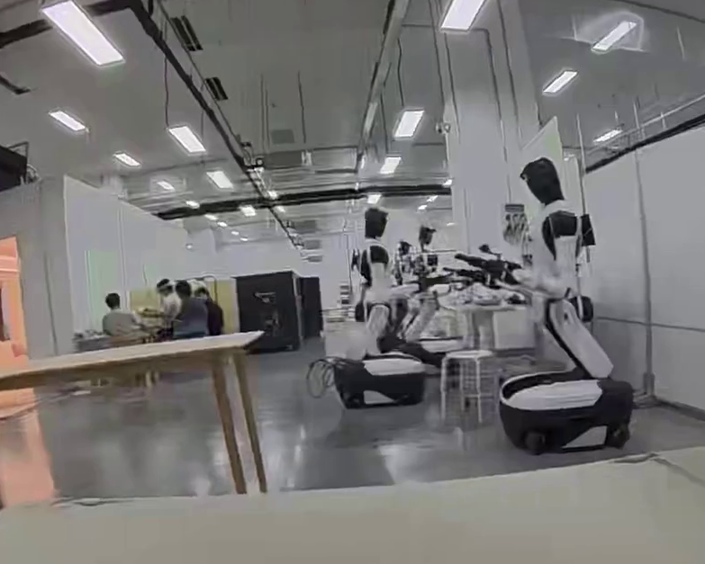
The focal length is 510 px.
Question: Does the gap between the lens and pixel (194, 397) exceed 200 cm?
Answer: Yes.

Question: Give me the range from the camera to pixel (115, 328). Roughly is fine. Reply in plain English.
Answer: Pixel (115, 328) is at a depth of 576 cm.

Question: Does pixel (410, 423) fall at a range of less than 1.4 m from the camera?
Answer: No.

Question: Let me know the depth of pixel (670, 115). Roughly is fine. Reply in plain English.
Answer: Pixel (670, 115) appears at a camera distance of 759 cm.

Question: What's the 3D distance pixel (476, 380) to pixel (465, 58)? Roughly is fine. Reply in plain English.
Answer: As the crow flies, pixel (476, 380) to pixel (465, 58) is 450 cm.

